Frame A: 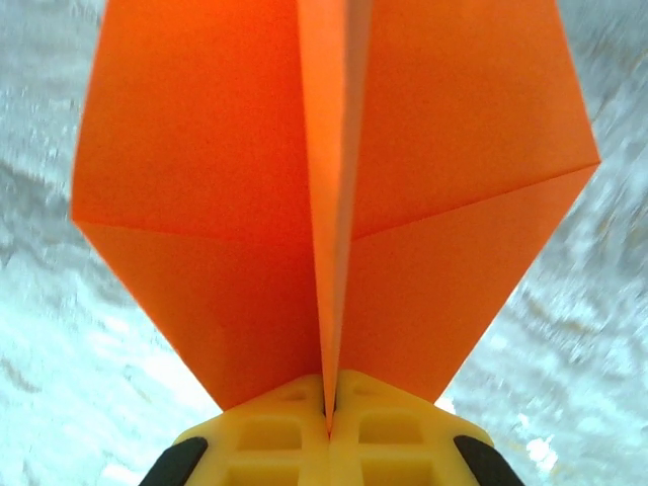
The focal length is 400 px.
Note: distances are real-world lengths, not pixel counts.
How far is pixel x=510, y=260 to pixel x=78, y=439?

I get 30.7 cm.

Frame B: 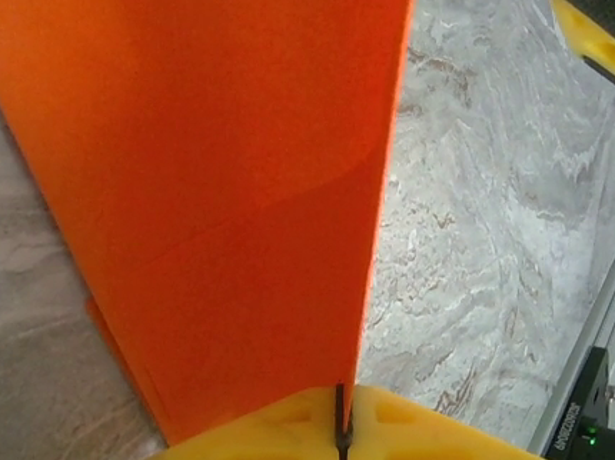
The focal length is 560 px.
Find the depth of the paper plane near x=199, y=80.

Roughly 8.7 cm.

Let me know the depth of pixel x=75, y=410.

Maybe 8.7 cm.

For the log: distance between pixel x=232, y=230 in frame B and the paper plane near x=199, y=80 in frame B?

They're about 2.5 cm apart.

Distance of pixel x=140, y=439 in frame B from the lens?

The camera is 9.7 cm from pixel x=140, y=439 in frame B.

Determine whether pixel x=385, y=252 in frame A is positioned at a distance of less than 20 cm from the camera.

yes

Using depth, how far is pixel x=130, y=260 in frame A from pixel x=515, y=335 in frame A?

I get 18.5 cm.

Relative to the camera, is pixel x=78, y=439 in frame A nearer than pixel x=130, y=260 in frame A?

no

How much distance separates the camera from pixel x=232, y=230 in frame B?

Approximately 9.4 cm.

